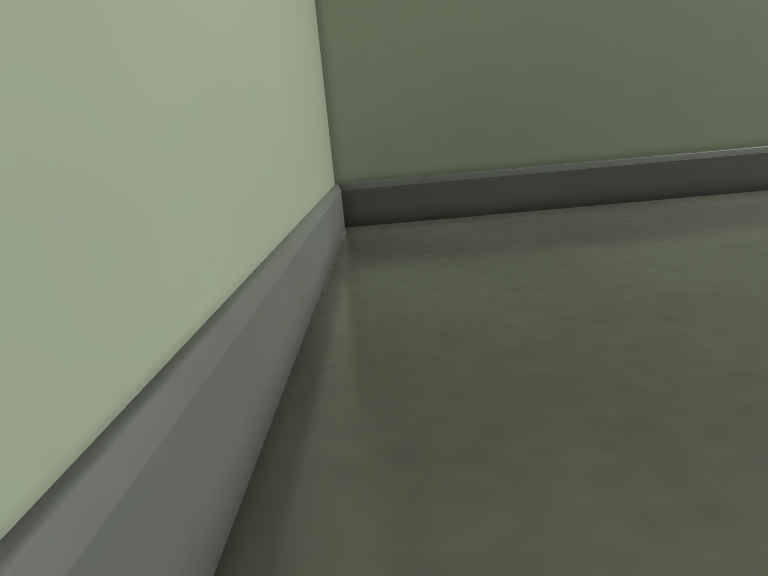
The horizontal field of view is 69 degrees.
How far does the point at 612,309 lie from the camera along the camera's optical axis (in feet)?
1.941

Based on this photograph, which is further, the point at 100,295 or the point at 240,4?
the point at 240,4

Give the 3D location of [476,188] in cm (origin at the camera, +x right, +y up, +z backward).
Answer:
(21.2, 22.8, -128.9)

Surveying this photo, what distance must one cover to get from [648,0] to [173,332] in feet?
4.279

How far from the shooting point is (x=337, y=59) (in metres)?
1.228

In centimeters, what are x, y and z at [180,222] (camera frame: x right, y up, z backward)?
(-11.0, 3.6, -30.6)

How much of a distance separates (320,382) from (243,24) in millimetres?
323

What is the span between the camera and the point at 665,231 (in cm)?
95.2

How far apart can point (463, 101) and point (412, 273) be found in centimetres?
59.9

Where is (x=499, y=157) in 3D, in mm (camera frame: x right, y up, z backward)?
(264, 298, -1285)

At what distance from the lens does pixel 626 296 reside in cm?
63.0

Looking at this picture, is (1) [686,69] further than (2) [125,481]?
Yes

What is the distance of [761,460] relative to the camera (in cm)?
32.0

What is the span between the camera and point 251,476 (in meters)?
0.349

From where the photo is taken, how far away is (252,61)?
524 mm

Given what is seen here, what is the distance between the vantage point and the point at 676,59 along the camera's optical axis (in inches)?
48.58

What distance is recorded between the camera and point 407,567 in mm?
264

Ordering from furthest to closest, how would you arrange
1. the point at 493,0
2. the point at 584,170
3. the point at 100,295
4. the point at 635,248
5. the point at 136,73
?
the point at 584,170
the point at 493,0
the point at 635,248
the point at 136,73
the point at 100,295

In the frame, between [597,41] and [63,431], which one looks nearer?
[63,431]

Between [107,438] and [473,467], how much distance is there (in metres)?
0.211

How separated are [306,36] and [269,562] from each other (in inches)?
36.06

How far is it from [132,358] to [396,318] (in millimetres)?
407

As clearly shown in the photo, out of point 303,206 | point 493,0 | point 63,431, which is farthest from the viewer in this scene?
point 493,0
